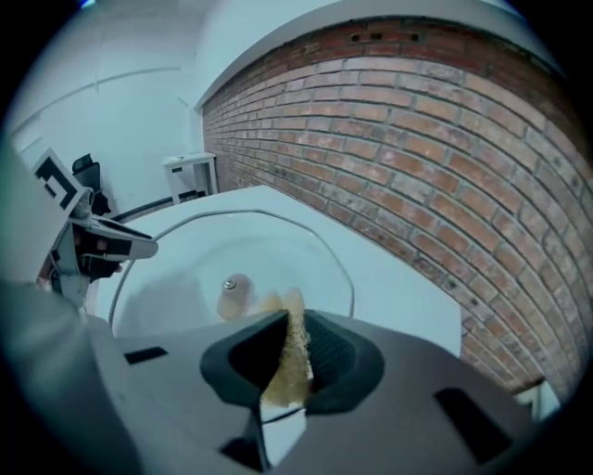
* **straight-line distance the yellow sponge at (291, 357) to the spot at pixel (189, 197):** 107.7 inches
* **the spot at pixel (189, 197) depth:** 77.1 inches
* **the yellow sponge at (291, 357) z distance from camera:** 3.5 inches
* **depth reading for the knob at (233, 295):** 6.7 inches
